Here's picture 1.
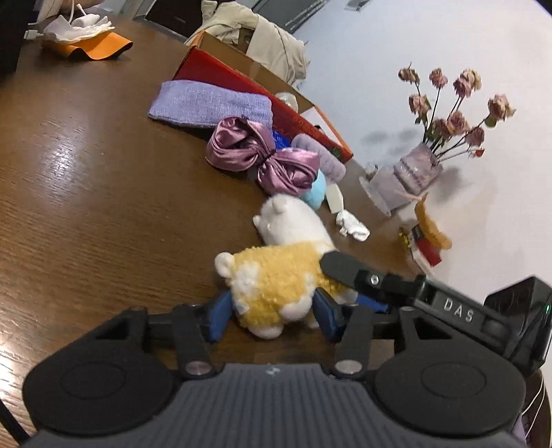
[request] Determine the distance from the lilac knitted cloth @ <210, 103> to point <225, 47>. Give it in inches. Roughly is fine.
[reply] 11
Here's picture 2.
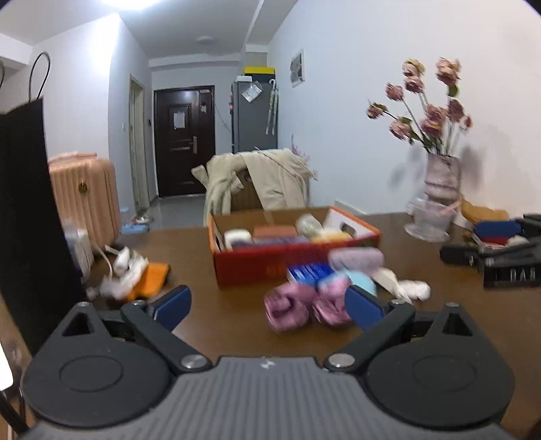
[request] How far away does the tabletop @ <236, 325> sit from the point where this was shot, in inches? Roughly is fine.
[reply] 13
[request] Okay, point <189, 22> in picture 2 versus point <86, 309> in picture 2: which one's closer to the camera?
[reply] point <86, 309> in picture 2
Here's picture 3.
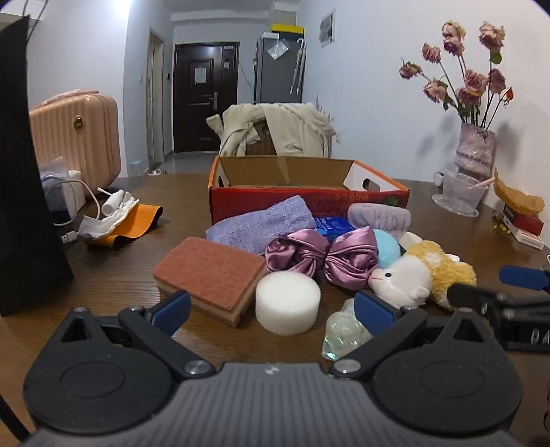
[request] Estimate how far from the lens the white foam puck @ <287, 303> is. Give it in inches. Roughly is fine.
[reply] 8
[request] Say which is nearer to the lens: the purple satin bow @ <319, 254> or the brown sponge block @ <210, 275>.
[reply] brown sponge block
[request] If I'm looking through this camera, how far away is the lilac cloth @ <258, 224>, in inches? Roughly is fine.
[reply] 12
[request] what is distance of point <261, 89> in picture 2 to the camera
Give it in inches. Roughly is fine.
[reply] 111
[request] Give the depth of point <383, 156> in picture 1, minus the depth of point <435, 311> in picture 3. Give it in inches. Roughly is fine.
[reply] 30
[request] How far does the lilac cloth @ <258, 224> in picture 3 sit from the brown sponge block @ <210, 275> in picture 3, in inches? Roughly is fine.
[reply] 4
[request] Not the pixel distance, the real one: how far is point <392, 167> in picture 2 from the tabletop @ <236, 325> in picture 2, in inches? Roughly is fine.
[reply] 43
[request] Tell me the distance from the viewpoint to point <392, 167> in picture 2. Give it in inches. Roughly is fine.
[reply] 44
